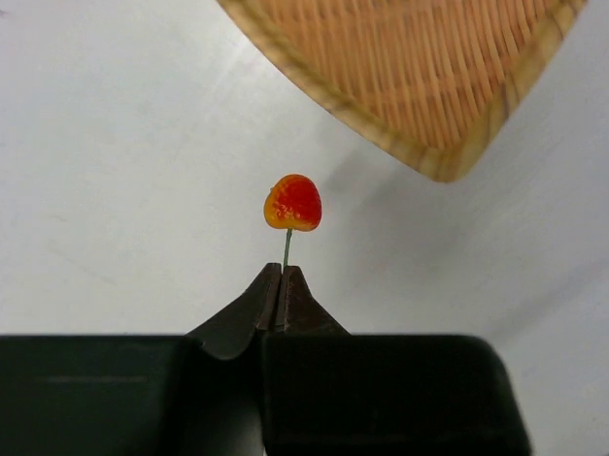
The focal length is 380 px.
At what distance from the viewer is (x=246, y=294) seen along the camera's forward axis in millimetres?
108

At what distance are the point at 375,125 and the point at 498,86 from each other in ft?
0.177

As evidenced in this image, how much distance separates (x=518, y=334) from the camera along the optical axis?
0.861 ft

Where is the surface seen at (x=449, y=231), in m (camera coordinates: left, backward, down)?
(-0.091, -0.241, 0.002)

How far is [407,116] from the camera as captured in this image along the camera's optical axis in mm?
176

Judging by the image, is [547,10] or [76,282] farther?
[76,282]

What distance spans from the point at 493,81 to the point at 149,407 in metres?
0.184

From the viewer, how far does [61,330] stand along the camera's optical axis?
34.0 cm

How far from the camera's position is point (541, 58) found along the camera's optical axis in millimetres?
154

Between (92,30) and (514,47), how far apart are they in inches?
9.10

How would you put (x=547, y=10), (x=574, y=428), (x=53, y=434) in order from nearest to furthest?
(x=53, y=434) < (x=547, y=10) < (x=574, y=428)

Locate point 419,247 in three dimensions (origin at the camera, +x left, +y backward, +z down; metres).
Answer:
(-0.074, -0.249, 0.013)

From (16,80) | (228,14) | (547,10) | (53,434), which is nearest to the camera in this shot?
(53,434)

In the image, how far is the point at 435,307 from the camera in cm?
26.4

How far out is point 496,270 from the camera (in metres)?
0.246

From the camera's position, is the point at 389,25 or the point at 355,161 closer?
the point at 389,25

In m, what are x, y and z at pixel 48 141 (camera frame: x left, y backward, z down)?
(0.181, -0.263, -0.061)

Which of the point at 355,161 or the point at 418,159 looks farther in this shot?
the point at 355,161

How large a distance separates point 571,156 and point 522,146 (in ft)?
0.089

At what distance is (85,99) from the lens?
246mm

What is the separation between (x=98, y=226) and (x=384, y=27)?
0.786 feet

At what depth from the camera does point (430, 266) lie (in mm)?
253

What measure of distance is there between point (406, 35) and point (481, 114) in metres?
0.056
